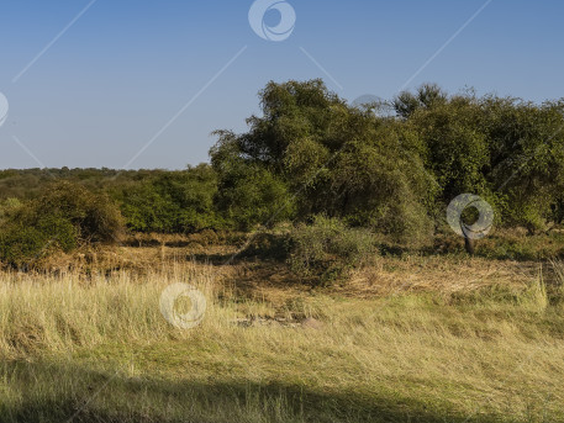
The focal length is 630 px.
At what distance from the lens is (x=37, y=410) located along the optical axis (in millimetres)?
5236

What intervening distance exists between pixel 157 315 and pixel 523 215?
11284mm

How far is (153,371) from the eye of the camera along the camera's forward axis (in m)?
7.18

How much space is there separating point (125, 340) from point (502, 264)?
10.1m

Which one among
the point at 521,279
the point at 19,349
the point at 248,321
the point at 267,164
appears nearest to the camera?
the point at 19,349

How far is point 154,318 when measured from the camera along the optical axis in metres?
9.52

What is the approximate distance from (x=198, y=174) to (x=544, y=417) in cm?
2811

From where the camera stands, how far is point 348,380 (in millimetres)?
6734

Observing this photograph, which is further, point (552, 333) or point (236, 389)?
point (552, 333)

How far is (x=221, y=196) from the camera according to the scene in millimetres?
21778

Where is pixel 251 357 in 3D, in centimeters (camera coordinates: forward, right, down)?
(785, -39, 181)

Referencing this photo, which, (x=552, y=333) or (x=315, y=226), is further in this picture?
(x=315, y=226)

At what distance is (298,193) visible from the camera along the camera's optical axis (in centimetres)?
1707

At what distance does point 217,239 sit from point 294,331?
19710mm

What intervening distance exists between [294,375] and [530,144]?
11.6m

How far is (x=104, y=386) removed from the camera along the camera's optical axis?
5.98 m

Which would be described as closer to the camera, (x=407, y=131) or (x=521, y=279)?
(x=521, y=279)

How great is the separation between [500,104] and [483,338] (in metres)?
9.78

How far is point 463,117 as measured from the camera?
1706 centimetres

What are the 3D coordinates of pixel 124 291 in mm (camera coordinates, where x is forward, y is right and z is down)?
(10496, -2649, 1344)

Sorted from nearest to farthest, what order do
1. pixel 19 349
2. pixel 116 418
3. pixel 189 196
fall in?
1. pixel 116 418
2. pixel 19 349
3. pixel 189 196

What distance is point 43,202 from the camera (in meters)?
15.8

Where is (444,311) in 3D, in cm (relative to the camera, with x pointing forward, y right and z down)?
(1132, 287, 177)
